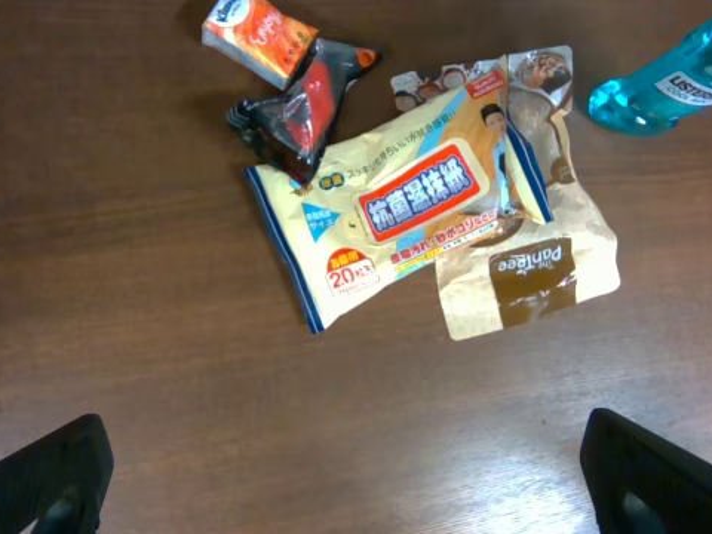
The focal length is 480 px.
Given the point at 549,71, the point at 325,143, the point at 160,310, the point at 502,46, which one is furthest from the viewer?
the point at 502,46

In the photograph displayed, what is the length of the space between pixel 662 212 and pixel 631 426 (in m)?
0.46

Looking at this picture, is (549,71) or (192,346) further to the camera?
(549,71)

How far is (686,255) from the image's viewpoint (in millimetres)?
466

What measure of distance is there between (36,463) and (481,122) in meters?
0.34

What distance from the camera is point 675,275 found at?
46.2 cm

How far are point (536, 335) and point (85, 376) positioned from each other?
0.36 metres

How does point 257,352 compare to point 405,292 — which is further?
point 405,292

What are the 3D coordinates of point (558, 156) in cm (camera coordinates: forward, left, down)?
(40.6, -17.0, -9.3)

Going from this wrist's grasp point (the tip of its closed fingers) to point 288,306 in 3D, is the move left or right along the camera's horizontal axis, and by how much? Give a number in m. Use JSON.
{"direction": "left", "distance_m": 0.051}

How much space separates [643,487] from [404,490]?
1.127ft

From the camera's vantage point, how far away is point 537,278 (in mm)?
397

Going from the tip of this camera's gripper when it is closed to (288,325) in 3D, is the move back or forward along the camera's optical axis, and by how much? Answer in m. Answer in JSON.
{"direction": "forward", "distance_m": 0.283}

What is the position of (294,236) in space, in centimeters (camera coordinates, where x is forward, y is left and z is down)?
(36.4, 4.7, -2.3)

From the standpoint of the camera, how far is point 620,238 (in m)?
0.45

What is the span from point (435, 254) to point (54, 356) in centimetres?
28.3

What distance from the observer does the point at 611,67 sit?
1.521 feet

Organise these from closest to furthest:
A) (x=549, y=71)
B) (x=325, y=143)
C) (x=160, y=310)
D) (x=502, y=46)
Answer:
(x=160, y=310), (x=325, y=143), (x=549, y=71), (x=502, y=46)

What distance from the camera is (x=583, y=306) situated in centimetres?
43.7

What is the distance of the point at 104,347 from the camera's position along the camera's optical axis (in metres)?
0.35

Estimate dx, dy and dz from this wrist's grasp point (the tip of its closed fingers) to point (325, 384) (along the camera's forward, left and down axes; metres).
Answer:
(0.286, 0.022, 0.059)

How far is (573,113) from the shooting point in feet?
1.48

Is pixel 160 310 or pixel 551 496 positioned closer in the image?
pixel 160 310

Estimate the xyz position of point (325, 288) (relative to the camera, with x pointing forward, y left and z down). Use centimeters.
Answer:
(36.4, 2.3, 1.6)

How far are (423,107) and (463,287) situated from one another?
147 mm

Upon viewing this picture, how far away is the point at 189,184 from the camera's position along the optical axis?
36.9 cm

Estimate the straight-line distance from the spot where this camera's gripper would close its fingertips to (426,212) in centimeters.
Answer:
27.2
